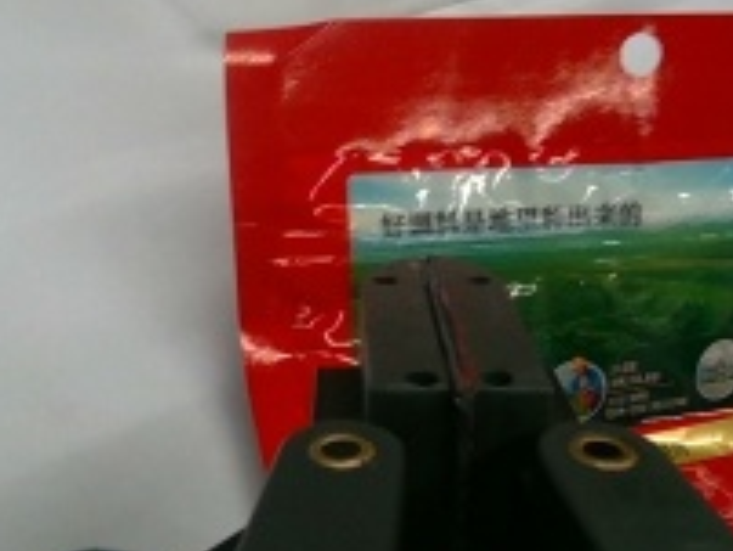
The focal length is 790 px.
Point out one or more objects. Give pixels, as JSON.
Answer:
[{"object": "red film", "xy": [300, 133]}]

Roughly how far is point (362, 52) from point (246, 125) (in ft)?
0.077

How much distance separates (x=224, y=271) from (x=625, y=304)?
8.6 centimetres

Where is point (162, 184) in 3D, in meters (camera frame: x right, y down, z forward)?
(-0.048, -0.021, 0.183)

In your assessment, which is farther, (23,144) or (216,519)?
(23,144)

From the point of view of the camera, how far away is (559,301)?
16.3cm

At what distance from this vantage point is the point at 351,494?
0.065 m

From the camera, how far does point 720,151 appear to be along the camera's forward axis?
16.5cm

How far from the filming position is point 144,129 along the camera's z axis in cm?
19.2

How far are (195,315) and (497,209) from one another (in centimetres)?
6.5

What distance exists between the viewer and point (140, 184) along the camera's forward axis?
0.181 m

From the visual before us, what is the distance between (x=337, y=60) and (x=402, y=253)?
39mm

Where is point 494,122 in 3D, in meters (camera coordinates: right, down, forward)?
(0.024, -0.029, 0.150)

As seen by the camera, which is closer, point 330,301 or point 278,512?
point 278,512

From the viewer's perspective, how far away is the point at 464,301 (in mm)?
97

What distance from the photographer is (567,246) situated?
0.160 m

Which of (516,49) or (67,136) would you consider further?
(67,136)

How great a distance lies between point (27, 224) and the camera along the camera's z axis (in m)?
0.164
